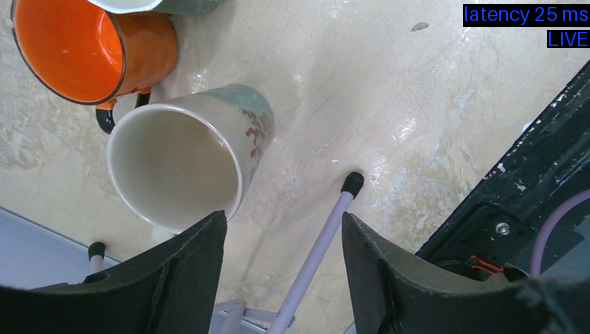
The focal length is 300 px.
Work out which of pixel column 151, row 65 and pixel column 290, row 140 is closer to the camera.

pixel column 151, row 65

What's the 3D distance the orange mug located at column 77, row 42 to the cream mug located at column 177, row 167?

roughly 151 millimeters

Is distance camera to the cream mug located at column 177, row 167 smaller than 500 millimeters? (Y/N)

Y

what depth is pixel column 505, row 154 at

roughly 294 millimeters

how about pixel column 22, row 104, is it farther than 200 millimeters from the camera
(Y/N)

Y

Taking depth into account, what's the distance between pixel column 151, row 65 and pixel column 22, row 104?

roughly 211 millimeters

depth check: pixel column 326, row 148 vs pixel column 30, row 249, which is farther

pixel column 30, row 249

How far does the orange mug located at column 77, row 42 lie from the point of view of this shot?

roughly 264 millimeters

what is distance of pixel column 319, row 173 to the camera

roughly 329 millimeters

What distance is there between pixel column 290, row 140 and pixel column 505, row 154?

roughly 216 millimeters

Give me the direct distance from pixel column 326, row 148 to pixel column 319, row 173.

roughly 29 millimeters

